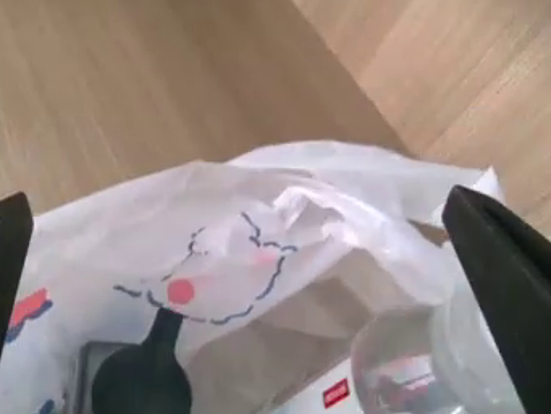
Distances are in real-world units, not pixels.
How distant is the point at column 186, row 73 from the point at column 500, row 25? 248 millimeters
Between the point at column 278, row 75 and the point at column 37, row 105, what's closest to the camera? the point at column 37, row 105
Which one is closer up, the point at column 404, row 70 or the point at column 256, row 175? the point at column 256, row 175
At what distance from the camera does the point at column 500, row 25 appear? 425 millimeters
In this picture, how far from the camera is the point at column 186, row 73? 463 millimeters
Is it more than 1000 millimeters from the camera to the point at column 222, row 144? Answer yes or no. no
